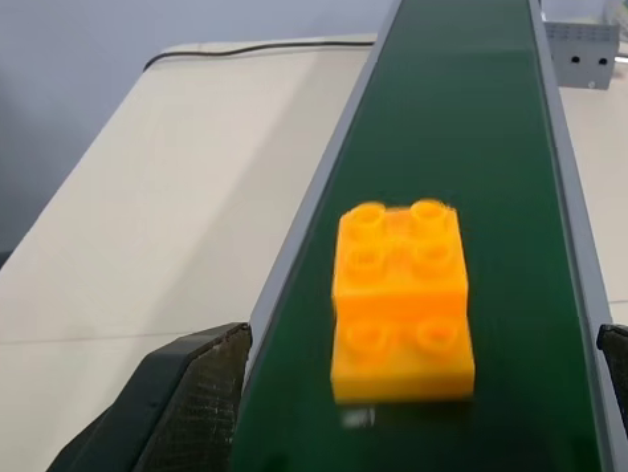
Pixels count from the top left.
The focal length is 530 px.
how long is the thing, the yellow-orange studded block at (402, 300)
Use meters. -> 0.046
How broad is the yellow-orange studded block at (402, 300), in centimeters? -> 2.9
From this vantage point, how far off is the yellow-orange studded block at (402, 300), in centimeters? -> 11.3
